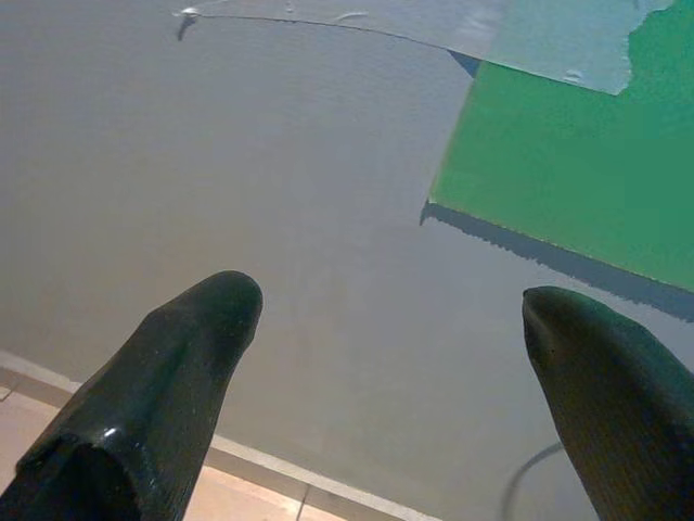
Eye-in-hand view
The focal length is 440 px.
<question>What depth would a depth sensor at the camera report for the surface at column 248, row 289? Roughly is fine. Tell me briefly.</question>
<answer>Depth: 10 centimeters.</answer>
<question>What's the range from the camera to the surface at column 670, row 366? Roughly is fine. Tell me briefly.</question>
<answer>Around 7 centimeters.</answer>
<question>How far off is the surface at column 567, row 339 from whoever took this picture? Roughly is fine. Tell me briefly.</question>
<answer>I'd say 8 centimeters.</answer>
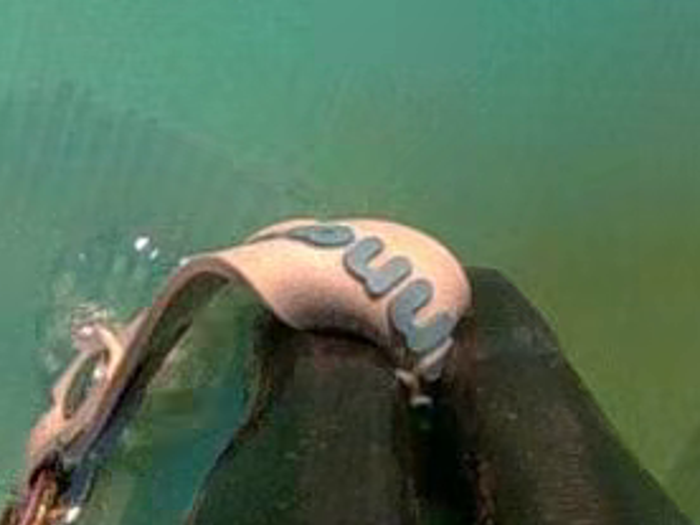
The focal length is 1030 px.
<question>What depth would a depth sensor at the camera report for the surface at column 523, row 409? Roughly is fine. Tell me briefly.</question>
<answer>Depth: 7 centimeters.</answer>
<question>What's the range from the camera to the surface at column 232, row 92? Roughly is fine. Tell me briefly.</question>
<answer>Around 12 centimeters.</answer>
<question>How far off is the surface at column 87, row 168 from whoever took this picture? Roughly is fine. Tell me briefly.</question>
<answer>I'd say 13 centimeters.</answer>
